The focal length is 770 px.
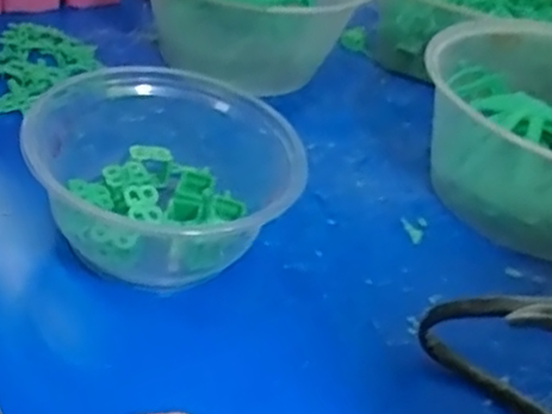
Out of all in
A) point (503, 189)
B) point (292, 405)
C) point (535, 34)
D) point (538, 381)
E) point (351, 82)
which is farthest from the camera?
point (351, 82)

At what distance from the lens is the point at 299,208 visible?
446mm

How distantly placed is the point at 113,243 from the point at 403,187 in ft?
0.660

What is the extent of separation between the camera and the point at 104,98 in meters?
0.408

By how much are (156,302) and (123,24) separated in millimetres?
287

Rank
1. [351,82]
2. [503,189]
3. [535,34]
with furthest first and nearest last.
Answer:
[351,82]
[535,34]
[503,189]

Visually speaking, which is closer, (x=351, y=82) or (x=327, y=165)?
(x=327, y=165)

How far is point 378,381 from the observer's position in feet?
1.187

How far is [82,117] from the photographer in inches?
16.01

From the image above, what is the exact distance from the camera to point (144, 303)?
14.89 inches

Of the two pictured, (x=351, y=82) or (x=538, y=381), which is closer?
(x=538, y=381)

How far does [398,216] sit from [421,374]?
4.57 inches

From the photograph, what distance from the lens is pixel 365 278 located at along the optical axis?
41.5cm

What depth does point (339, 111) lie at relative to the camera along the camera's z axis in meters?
0.552

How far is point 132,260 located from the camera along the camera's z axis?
37.7cm

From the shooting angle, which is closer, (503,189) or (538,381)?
(538,381)

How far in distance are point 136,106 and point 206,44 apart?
13.6 centimetres

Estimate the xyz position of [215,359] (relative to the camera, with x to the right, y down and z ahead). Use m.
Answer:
(-0.029, 0.072, 0.364)

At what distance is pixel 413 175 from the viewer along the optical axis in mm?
501

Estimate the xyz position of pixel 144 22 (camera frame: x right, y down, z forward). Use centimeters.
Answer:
(-10.3, -14.5, 59.8)

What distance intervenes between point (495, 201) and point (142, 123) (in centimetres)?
20.3

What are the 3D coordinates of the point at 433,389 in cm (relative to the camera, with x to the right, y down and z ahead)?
(6.9, 8.3, 36.7)

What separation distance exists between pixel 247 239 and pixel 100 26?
0.279 m
